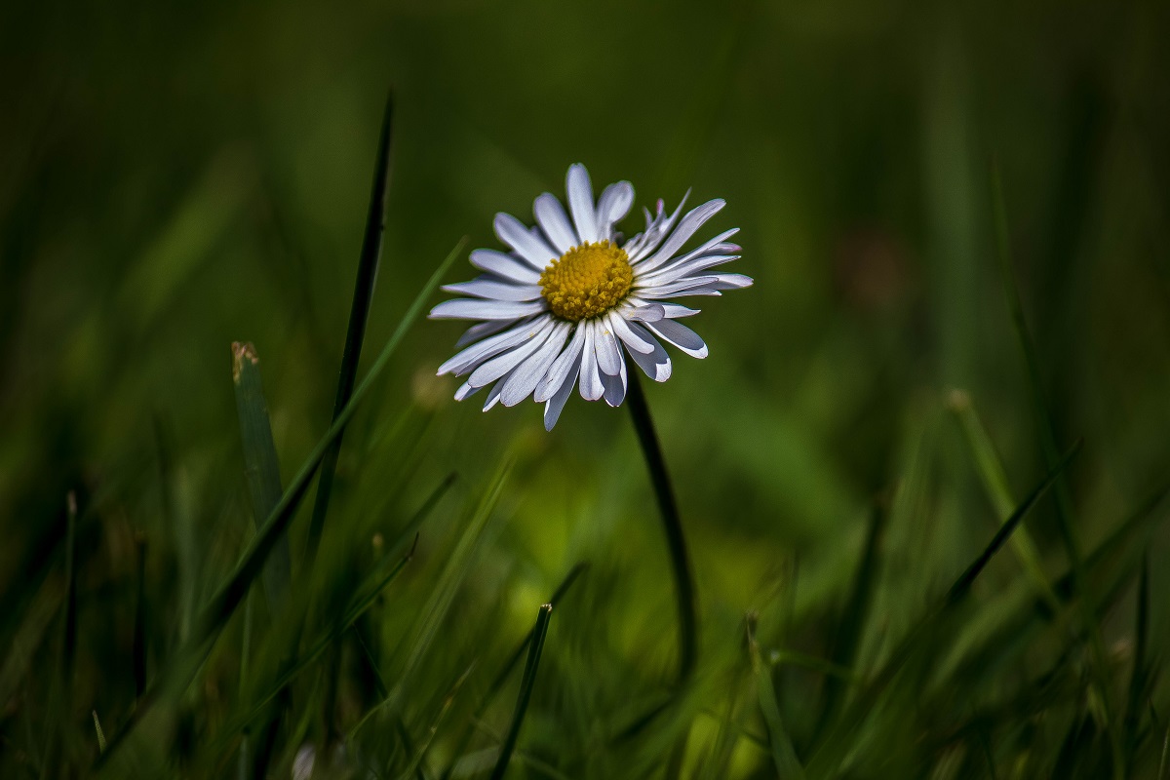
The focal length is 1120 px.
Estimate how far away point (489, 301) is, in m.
0.091
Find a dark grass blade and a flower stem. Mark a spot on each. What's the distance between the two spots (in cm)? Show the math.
Dark grass blade: at (357, 326), depth ≈ 7.6 cm
Flower stem: at (671, 526), depth ≈ 8.4 cm
Gap in the image plane ≈ 2.6 cm
Depth gap = 8.4 - 7.6 = 0.8 cm
Straight-line distance = sqrt(gap in the image plane^2 + depth gap^2) = sqrt(2.6^2 + 0.8^2) = 2.7 cm
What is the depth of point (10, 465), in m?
0.110
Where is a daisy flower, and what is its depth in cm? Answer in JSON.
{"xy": [581, 298], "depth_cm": 8.4}
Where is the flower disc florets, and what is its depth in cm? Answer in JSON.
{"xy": [586, 281], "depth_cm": 8.5}
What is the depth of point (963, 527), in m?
0.112
